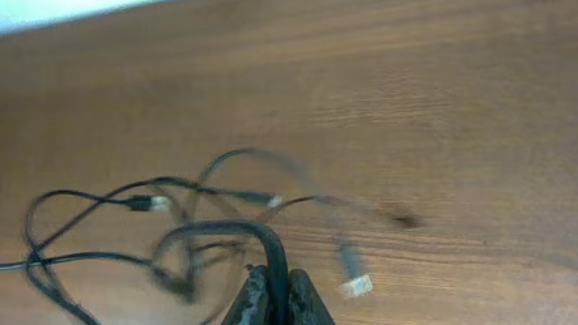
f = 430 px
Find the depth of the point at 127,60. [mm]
about 718 millimetres
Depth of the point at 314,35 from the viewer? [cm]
about 60.5 centimetres
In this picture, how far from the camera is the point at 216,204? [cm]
about 59.8 centimetres
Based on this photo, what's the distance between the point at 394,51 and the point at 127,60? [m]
about 0.450 metres
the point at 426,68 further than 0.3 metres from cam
yes
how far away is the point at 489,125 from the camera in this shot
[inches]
about 19.6 inches
